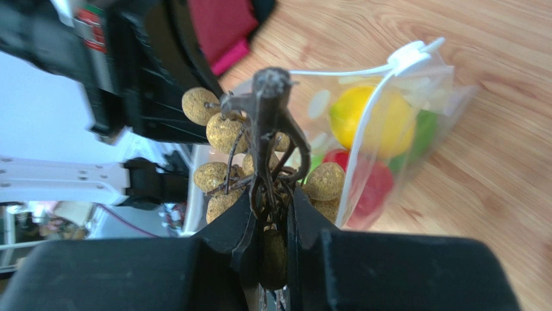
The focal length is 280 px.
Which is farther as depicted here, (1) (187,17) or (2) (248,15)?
(2) (248,15)

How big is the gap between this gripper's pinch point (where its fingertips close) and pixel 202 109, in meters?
0.058

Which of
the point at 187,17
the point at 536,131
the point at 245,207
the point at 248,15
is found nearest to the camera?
the point at 245,207

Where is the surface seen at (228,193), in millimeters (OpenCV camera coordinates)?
(-23, 21, 146)

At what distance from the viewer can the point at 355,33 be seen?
39.2 centimetres

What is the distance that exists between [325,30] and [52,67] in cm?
36.6

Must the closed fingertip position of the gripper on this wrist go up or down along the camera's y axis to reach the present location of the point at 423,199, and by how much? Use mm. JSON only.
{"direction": "down", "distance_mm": 34}

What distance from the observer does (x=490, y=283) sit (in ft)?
0.099

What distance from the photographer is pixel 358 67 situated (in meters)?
0.384

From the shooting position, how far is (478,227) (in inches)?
11.05

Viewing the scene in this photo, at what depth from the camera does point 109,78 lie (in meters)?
0.151

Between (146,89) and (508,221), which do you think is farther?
(508,221)

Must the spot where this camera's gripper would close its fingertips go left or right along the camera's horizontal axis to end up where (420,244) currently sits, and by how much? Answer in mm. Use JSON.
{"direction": "right", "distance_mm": 18}

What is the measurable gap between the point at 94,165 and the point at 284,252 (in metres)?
0.441

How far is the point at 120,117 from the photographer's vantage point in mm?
187

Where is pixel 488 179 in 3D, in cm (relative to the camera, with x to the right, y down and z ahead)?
(22.0, 2.6, 28.0)

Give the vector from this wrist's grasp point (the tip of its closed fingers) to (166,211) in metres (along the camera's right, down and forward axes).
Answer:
(-0.242, 0.112, 0.484)

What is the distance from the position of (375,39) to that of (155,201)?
454 mm

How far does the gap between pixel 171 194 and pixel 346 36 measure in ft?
1.401

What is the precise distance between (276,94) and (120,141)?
841mm

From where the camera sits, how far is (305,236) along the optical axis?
75 mm

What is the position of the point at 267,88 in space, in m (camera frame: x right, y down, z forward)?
(-0.001, -0.019, 0.078)

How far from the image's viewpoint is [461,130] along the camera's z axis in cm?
29.9

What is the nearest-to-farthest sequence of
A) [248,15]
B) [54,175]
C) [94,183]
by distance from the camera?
[54,175]
[94,183]
[248,15]

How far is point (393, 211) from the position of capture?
0.335 metres

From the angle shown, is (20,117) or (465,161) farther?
(20,117)

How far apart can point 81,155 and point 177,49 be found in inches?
29.22
